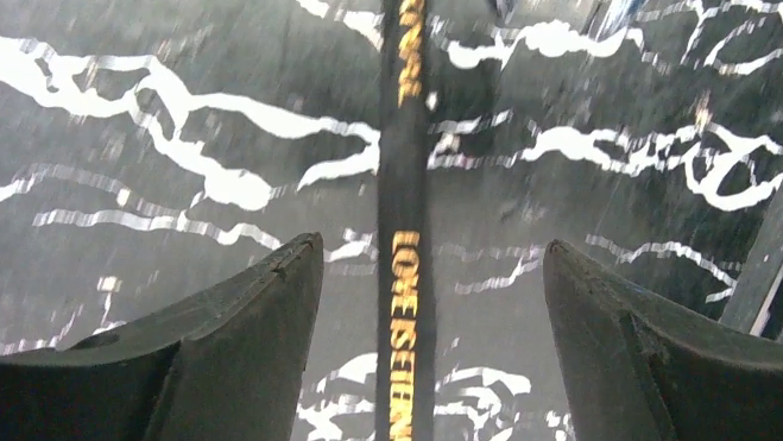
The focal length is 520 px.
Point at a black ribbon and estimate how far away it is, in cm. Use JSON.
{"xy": [408, 321], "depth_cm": 19.5}
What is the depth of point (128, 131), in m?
0.159
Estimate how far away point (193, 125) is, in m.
0.159
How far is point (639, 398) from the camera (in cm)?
8.0
